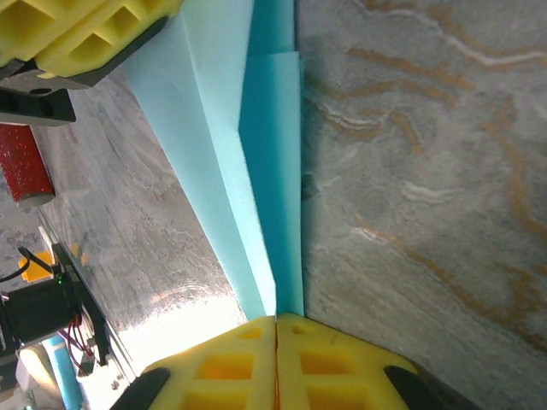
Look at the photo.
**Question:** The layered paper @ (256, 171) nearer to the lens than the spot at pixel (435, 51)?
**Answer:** no

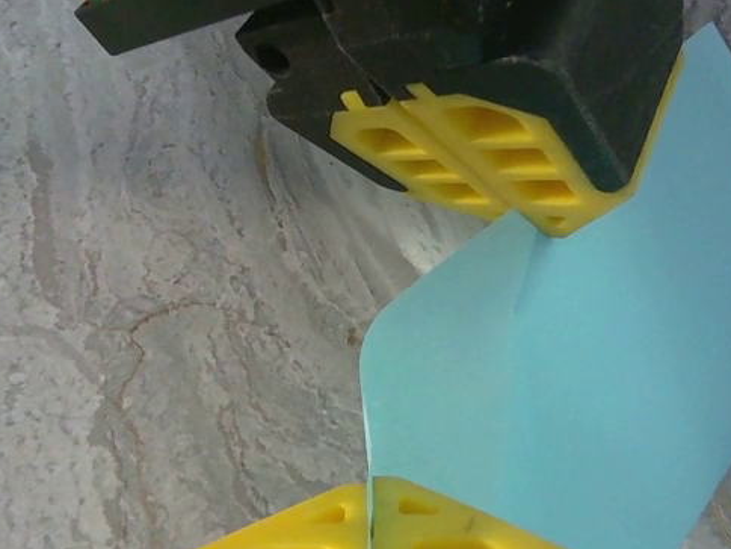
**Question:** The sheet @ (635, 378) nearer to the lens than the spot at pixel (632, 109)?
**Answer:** no

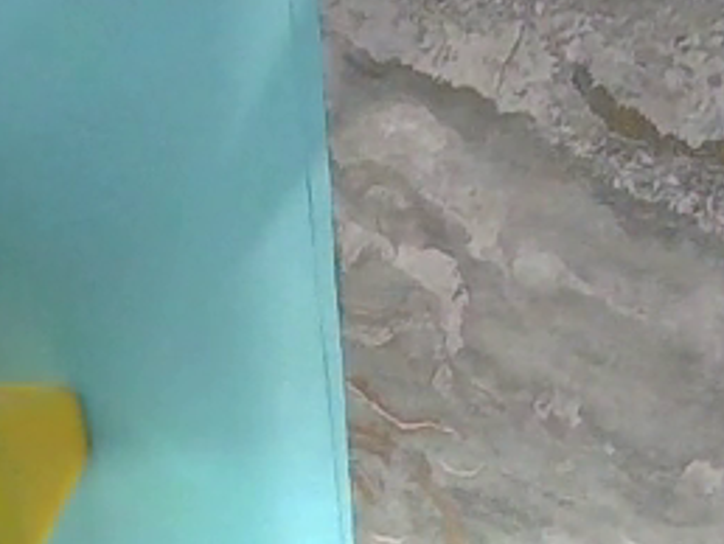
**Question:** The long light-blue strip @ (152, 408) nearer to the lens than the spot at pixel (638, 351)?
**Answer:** no

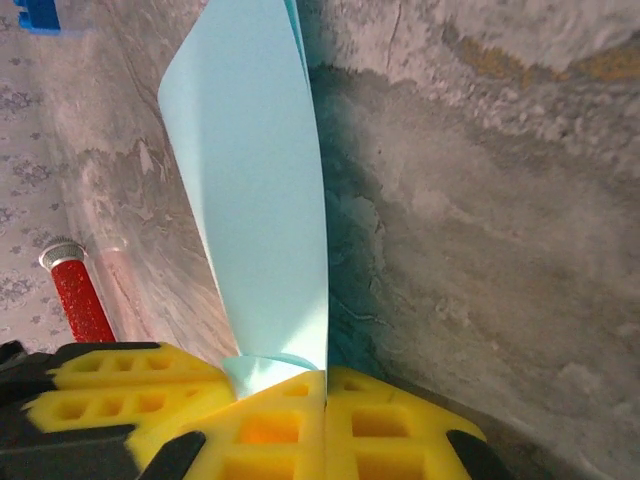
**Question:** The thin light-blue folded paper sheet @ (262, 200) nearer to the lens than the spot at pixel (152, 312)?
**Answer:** yes

